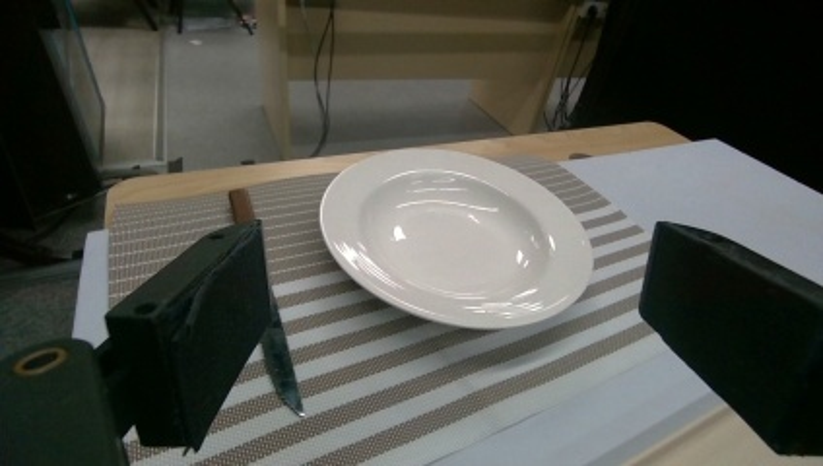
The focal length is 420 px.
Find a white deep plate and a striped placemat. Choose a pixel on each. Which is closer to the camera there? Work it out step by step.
White deep plate: pixel (455, 232), depth ≈ 36.3 cm
Striped placemat: pixel (406, 358), depth ≈ 26.8 cm
Compare the depths: 26.8 < 36.3
Answer: striped placemat
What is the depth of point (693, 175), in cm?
53.6
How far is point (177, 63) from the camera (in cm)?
219.0
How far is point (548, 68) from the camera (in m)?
1.761
